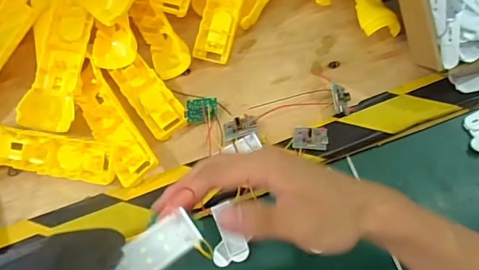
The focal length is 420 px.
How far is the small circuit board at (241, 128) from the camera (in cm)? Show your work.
Edge pixels: (222, 133), (256, 121)
Actual span ≈ 3.9 cm
Apparent span = √((256 - 222)² + (133 - 121)²) = 36 px
Distance from the camera = focal length × actual span / apparent span = 420 × 3.9 / 36 = 45.5 cm
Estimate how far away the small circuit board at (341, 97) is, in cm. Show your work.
Edge pixels: (334, 82), (339, 117)
Actual span ≈ 3.8 cm
Apparent span = √((339 - 334)² + (117 - 82)²) = 35 px
Distance from the camera = focal length × actual span / apparent span = 420 × 3.8 / 35 = 45.6 cm
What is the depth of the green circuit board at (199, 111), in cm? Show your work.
Edge pixels: (185, 111), (217, 111)
Actual span ≈ 3.5 cm
Apparent span = 217 - 185 = 32 px
Distance from the camera = focal length × actual span / apparent span = 420 × 3.5 / 32 = 45.9 cm
